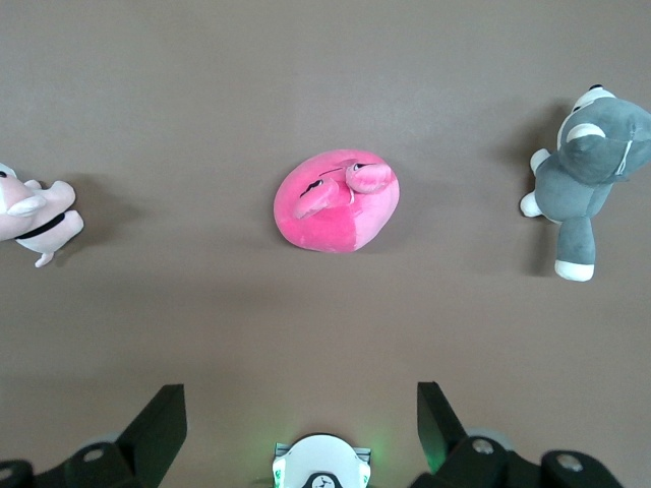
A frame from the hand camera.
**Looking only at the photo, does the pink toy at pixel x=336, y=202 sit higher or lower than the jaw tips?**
Higher.

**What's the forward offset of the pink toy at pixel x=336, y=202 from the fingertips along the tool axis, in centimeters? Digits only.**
35.3

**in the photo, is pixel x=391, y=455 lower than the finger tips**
Yes.

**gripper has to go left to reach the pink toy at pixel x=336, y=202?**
No.

